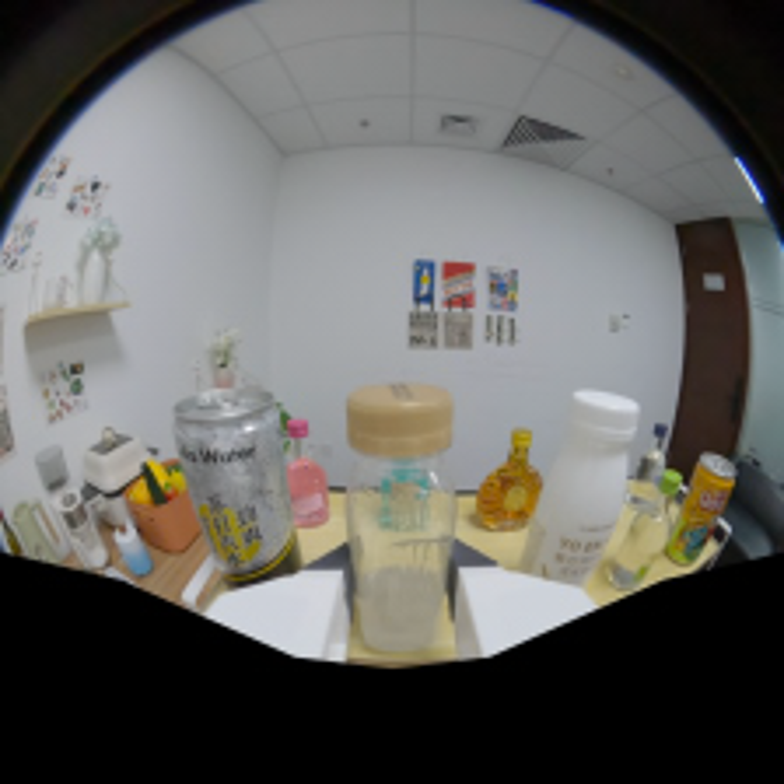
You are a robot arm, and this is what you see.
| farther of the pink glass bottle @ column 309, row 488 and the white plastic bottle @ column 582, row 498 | The pink glass bottle |
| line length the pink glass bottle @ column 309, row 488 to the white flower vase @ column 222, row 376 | 1226 mm |
